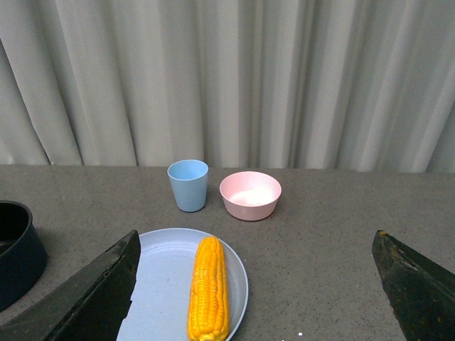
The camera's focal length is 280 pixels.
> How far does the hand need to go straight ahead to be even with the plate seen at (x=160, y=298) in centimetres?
17.4
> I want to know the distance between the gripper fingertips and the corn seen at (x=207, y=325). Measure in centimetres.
25.1
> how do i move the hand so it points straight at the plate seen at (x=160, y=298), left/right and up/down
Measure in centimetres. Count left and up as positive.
+10.1, -27.2
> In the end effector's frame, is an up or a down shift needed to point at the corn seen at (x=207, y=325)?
down
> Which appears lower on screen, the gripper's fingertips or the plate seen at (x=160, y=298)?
the plate seen at (x=160, y=298)
